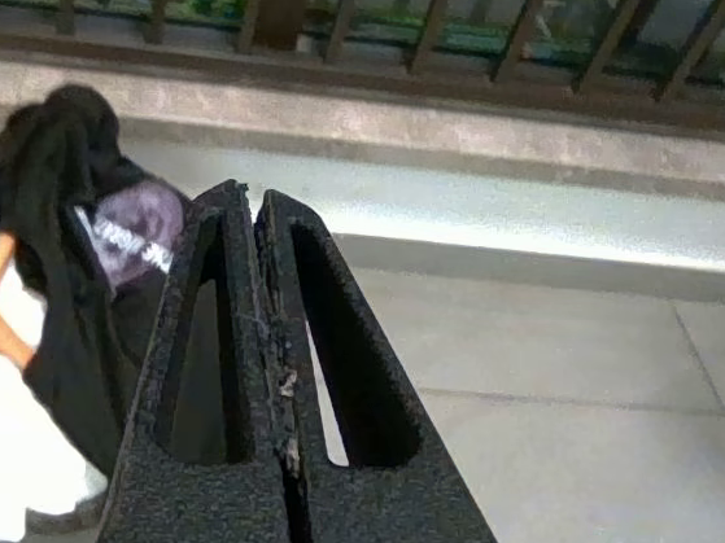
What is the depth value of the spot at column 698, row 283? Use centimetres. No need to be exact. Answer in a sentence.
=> Looking through the camera, the spot at column 698, row 283 is about 151 cm away.
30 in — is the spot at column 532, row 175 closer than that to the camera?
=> no
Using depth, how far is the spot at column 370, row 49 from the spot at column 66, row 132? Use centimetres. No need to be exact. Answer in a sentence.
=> The distance from the spot at column 370, row 49 to the spot at column 66, row 132 is 51 cm.
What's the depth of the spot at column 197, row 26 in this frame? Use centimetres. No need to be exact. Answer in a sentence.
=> The spot at column 197, row 26 is at a depth of 117 cm.
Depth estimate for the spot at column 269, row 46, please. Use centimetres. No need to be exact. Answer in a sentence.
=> The depth of the spot at column 269, row 46 is 118 cm.
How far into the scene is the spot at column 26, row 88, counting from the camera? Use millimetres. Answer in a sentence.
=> Measured from the camera, the spot at column 26, row 88 is 1073 mm away.
